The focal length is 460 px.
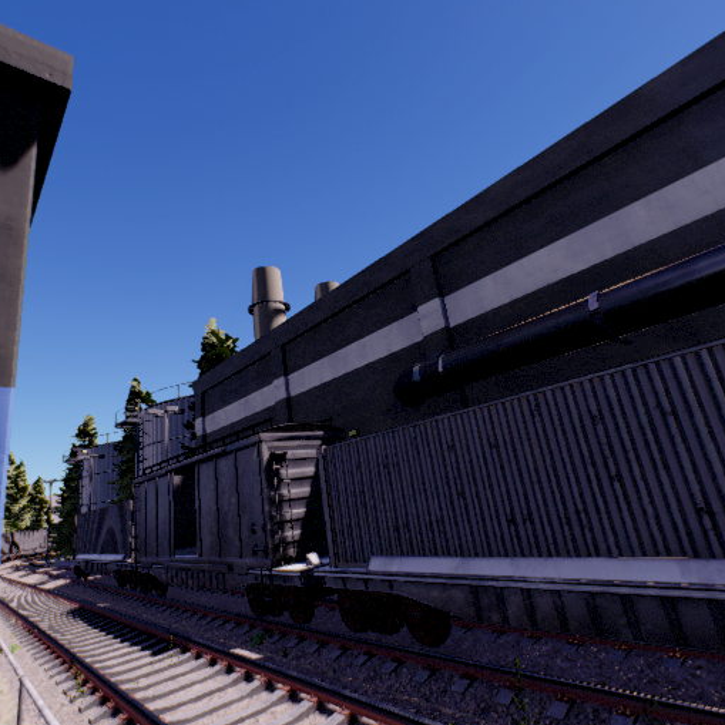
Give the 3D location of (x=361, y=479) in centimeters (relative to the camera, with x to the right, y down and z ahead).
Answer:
(-5, 250, 989)

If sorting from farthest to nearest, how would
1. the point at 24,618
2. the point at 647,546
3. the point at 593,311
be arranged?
1. the point at 24,618
2. the point at 593,311
3. the point at 647,546

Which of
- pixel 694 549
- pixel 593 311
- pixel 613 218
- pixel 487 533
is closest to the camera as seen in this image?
pixel 694 549

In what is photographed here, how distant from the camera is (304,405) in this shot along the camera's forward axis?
19.7 metres

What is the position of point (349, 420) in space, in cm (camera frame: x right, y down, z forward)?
(-53, 220, 1744)

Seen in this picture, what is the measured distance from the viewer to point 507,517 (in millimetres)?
7386

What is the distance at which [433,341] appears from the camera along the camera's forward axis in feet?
47.6

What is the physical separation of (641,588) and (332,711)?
15.3ft

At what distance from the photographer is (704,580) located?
5.43m

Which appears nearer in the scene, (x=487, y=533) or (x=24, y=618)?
(x=487, y=533)

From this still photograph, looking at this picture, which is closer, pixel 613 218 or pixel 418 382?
pixel 613 218

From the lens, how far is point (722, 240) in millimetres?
9559

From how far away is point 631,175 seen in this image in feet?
35.7

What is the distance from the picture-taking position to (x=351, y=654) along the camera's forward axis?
30.5 feet

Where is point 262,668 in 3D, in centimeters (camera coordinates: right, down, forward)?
(-184, 557, 842)

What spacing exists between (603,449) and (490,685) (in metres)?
3.99

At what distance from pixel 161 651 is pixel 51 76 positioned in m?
12.4

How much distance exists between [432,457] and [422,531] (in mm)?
1386

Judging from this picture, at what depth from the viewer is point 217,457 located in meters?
14.2

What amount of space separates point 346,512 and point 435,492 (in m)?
2.55

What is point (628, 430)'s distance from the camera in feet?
20.5

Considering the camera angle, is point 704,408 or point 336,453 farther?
point 336,453

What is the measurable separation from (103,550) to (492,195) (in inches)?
1004
